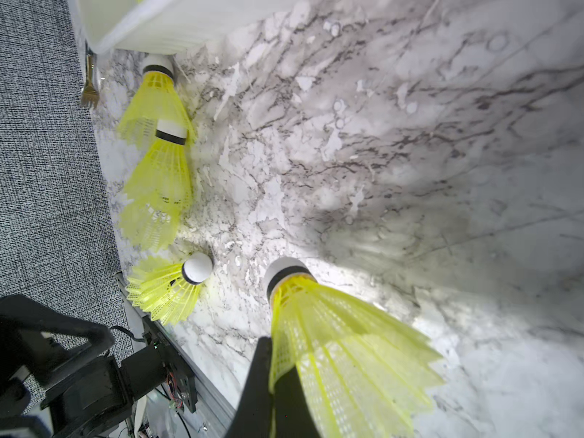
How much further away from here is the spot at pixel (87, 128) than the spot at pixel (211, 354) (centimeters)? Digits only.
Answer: 23.6
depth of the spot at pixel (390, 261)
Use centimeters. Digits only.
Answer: 12.5
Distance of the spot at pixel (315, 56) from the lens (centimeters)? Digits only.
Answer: 12.7
